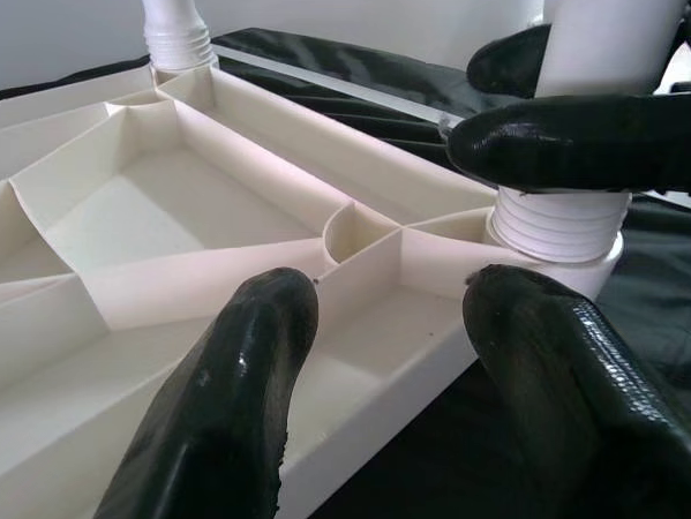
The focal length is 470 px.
Input: camera to the spot at [406, 484] distance pls
I need it in millimeters.
Output: ~152mm
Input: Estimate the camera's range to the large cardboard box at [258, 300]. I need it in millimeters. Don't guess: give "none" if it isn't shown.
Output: none
Input: Quick one: depth of the spot at [546, 159]? I need it in millimeters.
Output: ~135mm
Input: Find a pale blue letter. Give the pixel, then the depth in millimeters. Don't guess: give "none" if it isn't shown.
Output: none
